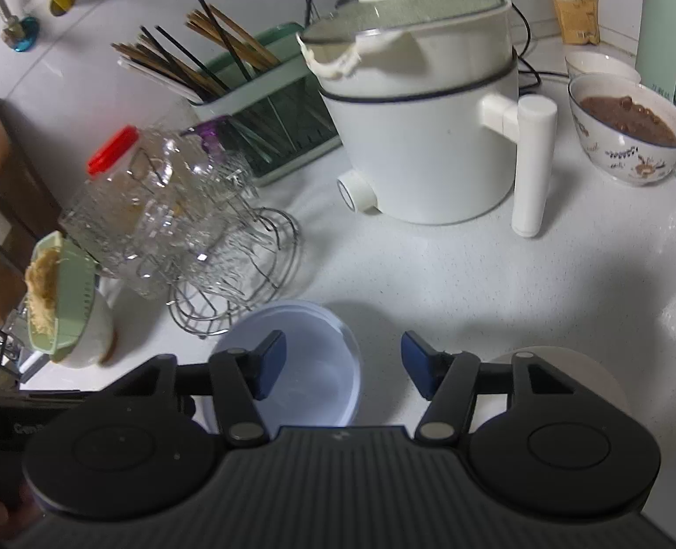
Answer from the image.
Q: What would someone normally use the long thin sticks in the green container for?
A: They look like chopsticks, which are used for picking up and eating food.
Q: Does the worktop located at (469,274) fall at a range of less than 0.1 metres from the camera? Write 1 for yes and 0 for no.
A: 0
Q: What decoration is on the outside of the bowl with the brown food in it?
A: It has a floral pattern with small flowers and leaves on a white background.
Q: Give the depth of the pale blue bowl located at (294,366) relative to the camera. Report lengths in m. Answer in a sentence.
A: The camera sees the pale blue bowl located at (294,366) at a depth of 0.245 metres.
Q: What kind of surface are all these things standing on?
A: A white kitchen countertop
